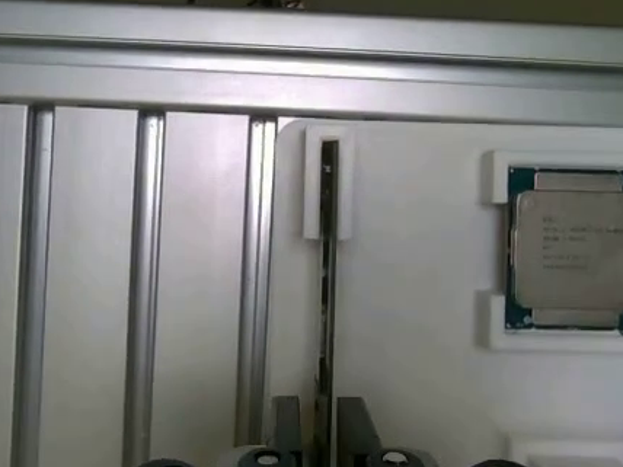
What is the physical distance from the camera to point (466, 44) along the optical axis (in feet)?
0.66

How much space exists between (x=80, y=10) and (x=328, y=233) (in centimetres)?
11.7

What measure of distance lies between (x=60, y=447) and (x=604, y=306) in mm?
187

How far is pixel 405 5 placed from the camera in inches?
41.24

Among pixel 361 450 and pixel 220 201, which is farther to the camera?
pixel 220 201

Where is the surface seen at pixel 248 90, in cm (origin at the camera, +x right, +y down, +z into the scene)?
(-2.2, -5.0, 19.7)

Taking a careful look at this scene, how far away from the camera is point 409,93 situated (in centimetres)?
20.0

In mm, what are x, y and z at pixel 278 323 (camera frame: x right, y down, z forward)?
(-11, 31, 198)

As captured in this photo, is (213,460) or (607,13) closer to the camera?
(213,460)

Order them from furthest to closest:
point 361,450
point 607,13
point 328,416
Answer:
point 607,13 > point 328,416 > point 361,450

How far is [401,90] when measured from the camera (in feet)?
0.65

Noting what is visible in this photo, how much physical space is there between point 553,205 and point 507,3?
101.3cm

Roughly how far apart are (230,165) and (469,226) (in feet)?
0.28

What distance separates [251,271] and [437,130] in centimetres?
8.0

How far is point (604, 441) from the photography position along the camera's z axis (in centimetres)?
19.9

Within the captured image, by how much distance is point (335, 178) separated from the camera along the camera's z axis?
18.2 centimetres

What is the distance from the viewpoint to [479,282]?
0.20 meters

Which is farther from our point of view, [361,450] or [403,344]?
[403,344]

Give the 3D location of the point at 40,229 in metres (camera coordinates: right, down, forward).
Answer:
(-0.096, -0.001, 0.196)

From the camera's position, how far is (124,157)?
19.6cm

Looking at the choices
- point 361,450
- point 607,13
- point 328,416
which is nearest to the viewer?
point 361,450

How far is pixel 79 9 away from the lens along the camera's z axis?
192mm

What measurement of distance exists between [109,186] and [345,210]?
0.272ft
